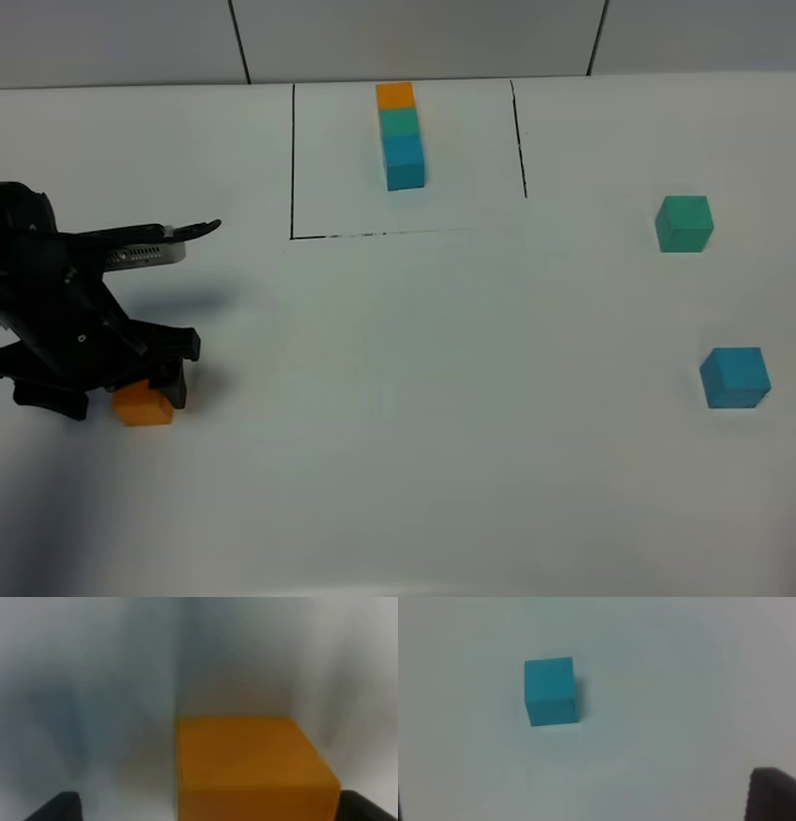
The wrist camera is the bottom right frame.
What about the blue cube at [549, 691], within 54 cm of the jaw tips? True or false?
True
